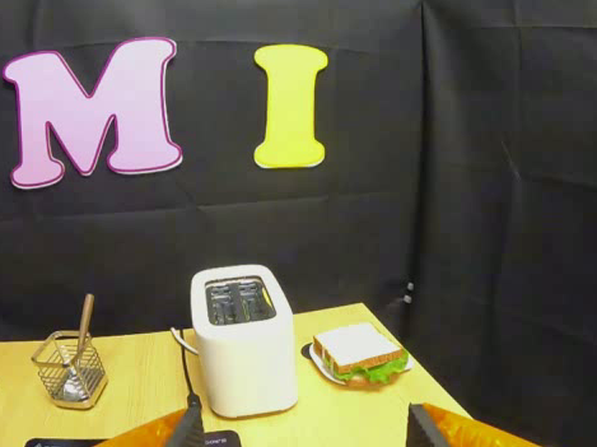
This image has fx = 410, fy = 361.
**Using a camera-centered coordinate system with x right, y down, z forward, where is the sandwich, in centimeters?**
[9.1, 20.6, 55.9]

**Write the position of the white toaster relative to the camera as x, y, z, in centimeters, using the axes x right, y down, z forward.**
[-8.8, 10.9, 56.4]

